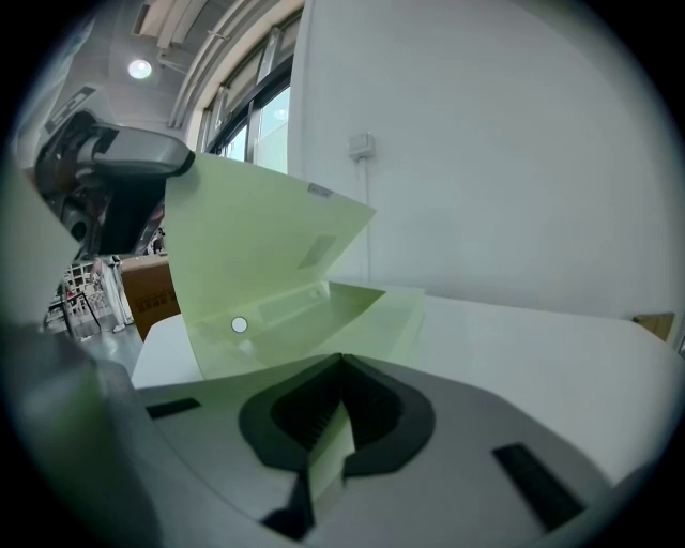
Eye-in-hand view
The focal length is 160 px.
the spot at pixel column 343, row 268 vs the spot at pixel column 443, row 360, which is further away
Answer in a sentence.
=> It would be the spot at pixel column 343, row 268.
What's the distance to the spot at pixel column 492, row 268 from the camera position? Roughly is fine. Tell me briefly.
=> About 358 millimeters from the camera.
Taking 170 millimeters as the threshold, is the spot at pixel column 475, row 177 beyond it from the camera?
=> yes
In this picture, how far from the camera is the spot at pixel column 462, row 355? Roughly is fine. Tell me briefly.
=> Depth: 183 millimeters.
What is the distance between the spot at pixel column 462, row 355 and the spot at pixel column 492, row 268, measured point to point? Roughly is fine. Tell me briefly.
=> Roughly 331 millimeters.
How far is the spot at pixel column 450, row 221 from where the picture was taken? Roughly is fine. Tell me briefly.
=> 401 millimeters.
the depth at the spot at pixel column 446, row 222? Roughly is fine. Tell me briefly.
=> About 407 millimeters.
